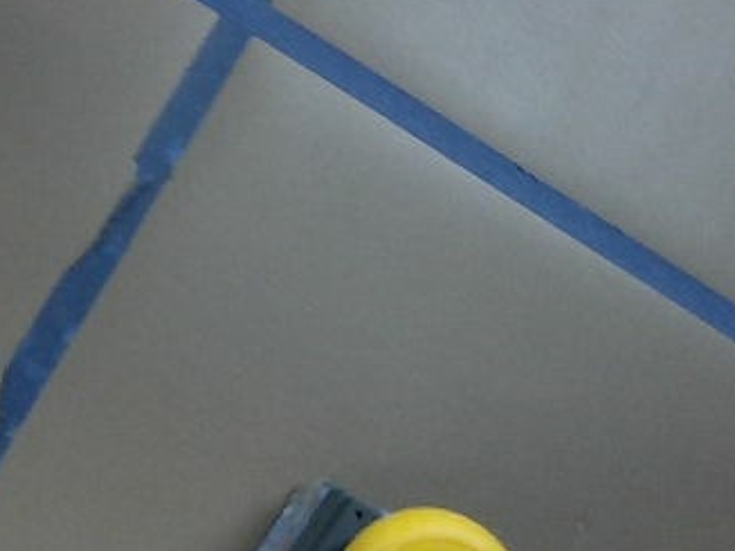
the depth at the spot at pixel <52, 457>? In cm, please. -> About 23.9 cm
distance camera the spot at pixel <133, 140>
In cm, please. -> About 25.6 cm
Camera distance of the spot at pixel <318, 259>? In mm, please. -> About 269 mm
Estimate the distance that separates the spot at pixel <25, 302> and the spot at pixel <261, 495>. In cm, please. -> About 7.4 cm
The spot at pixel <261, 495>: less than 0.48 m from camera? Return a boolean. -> True
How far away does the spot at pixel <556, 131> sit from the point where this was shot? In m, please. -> About 0.298 m
